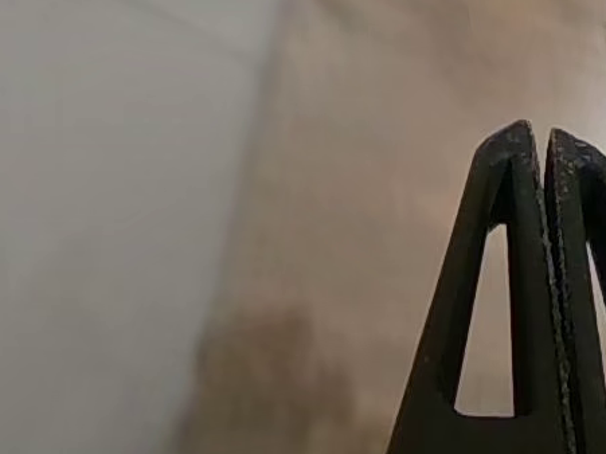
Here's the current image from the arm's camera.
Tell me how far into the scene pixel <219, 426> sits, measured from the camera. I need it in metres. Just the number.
1.035
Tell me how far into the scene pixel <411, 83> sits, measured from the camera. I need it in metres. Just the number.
0.981
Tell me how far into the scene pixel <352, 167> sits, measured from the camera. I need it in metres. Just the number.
1.001
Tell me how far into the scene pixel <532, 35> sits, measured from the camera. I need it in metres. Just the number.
0.938
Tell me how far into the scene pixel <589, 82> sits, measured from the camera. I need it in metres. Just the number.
0.915
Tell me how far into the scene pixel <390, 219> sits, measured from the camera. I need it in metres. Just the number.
0.985
